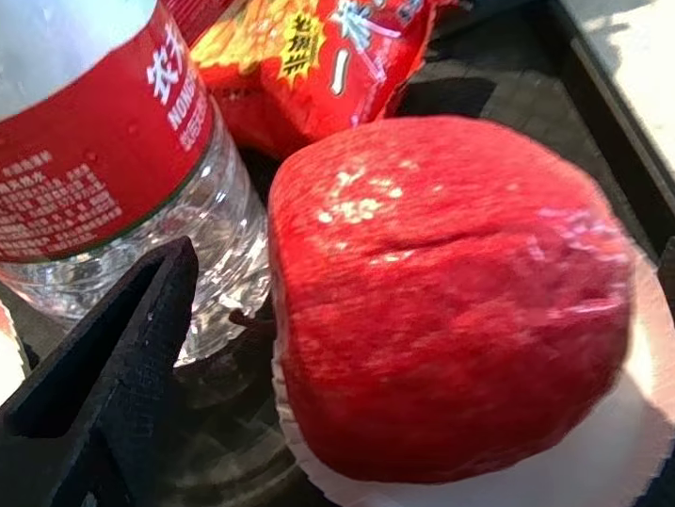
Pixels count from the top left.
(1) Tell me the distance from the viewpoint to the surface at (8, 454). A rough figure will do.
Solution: 74 mm
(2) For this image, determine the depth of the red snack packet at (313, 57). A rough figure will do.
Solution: 188 mm
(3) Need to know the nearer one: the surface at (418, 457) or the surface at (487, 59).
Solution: the surface at (418, 457)
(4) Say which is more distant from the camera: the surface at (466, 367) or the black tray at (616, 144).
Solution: the black tray at (616, 144)
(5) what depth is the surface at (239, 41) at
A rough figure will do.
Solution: 200 mm
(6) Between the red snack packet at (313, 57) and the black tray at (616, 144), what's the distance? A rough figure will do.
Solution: 103 mm
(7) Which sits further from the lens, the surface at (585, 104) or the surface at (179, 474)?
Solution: the surface at (585, 104)
